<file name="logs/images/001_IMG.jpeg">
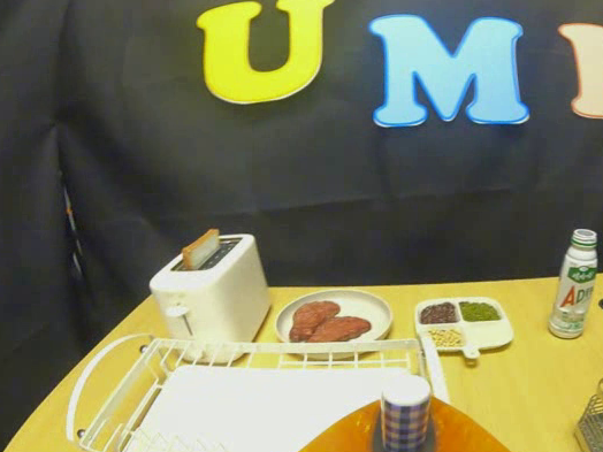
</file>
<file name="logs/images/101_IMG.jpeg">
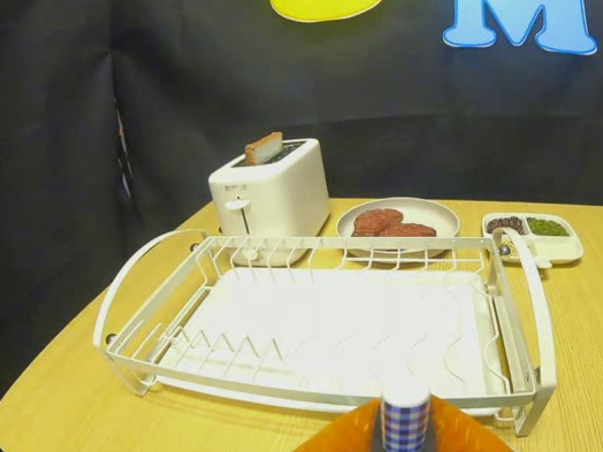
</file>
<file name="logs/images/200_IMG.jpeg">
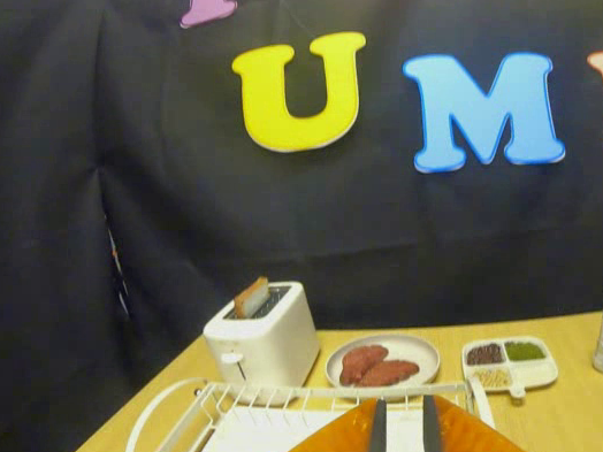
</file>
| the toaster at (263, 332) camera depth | 52.1cm |
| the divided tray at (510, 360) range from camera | 51.4cm |
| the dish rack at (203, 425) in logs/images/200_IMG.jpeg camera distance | 49.5cm |
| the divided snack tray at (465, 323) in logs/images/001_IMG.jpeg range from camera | 54.0cm |
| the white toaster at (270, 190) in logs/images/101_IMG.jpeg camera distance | 50.0cm |
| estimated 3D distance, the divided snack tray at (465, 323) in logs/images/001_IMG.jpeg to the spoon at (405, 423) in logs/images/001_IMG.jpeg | 52.6cm |
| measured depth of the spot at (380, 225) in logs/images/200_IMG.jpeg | 82.1cm |
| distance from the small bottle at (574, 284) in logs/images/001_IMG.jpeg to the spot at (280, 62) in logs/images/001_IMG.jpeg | 76.7cm |
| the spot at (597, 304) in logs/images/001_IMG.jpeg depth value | 53.4cm |
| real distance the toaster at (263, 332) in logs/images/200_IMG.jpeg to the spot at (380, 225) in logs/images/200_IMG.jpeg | 41.8cm |
